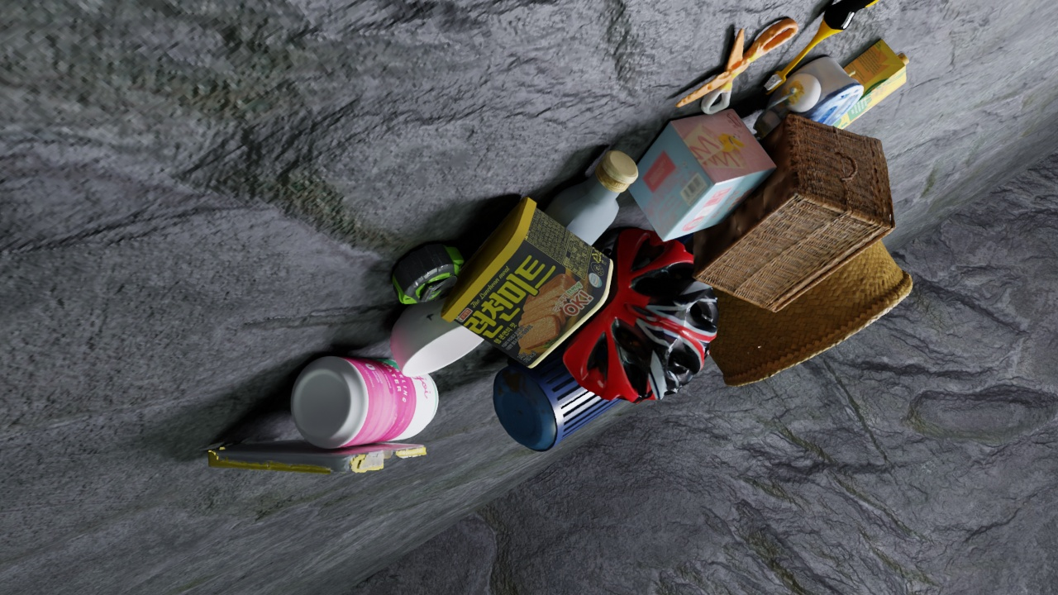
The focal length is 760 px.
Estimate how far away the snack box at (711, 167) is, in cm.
74.3
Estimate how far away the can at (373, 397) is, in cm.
79.2
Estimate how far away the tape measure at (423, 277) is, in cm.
66.8
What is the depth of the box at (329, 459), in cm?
78.9
